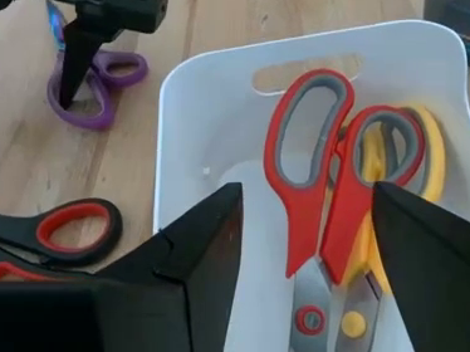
**If the robot was trying to centre the purple-handled scissors seen at [102, 81], did its aim overshoot to the left?
A) no
B) yes**
A

**A puck slides from the purple-handled scissors seen at [102, 81] horizontally toward the left border of the image. Will it go over the image's central vertical line?
A) yes
B) no**
B

